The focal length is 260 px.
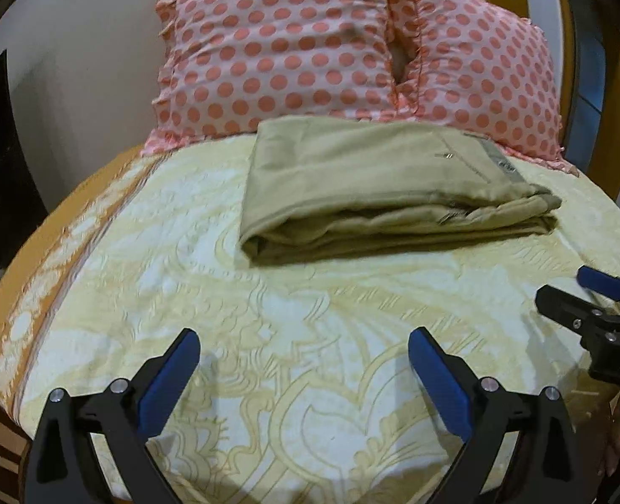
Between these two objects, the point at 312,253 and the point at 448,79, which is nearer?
the point at 312,253

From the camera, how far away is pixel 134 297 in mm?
144

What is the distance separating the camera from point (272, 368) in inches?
4.38

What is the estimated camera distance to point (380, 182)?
0.17 m

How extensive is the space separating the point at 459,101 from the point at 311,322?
18.58 inches

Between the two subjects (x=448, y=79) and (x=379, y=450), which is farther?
(x=448, y=79)

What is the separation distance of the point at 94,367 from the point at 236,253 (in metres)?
0.12

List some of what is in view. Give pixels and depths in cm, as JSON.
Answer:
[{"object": "dotted pillows", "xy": [306, 56], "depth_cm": 33.9}, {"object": "folded pants", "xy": [374, 196], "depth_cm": 15.4}]

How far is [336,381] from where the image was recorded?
10.6cm

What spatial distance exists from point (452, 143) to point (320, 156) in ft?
0.60

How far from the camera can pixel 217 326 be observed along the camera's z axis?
0.13 metres

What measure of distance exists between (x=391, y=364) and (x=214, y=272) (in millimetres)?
120

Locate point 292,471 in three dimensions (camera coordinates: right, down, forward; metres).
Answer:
(-0.006, 0.087, 0.075)

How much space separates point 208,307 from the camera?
0.14m

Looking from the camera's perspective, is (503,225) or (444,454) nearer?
(444,454)

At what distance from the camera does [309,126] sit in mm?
293

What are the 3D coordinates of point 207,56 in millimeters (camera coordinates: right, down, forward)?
(-176, -344, 328)

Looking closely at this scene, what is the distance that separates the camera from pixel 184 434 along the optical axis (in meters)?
0.08
